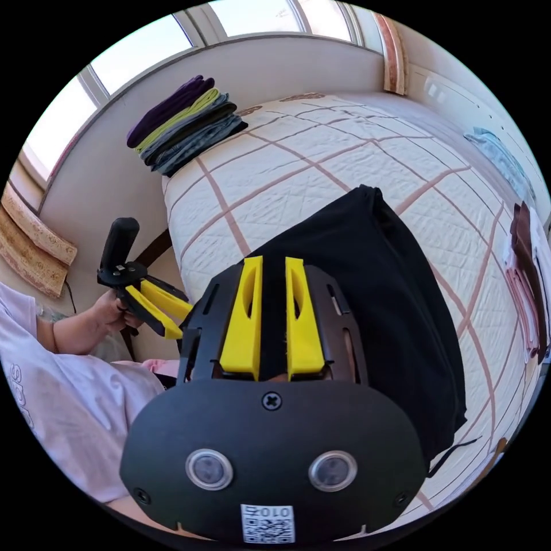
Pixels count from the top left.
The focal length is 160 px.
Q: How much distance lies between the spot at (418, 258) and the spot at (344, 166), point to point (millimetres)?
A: Roughly 227 mm.
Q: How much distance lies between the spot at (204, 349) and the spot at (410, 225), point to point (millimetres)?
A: Roughly 292 mm.
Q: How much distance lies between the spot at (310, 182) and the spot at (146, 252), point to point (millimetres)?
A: Roughly 1429 mm.
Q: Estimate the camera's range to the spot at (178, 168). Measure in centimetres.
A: Roughly 42.7 cm.
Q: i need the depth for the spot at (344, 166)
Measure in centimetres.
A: 25.2 cm or so.
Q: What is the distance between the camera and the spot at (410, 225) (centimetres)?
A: The depth is 18.5 cm.
